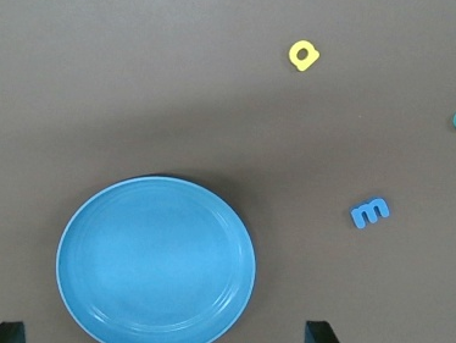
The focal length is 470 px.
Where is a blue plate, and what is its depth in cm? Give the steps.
Position in the image: (156, 256)
Edges: (57, 267), (255, 267)
Apparent size = 255 - 57 = 198 px
True size ≈ 19.7 cm
Distance from the camera = focal length × true size / apparent size = 470 × 19.7 / 198 = 46.8 cm
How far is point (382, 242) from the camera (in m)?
0.499
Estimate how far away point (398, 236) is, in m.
0.497
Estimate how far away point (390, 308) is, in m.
0.518
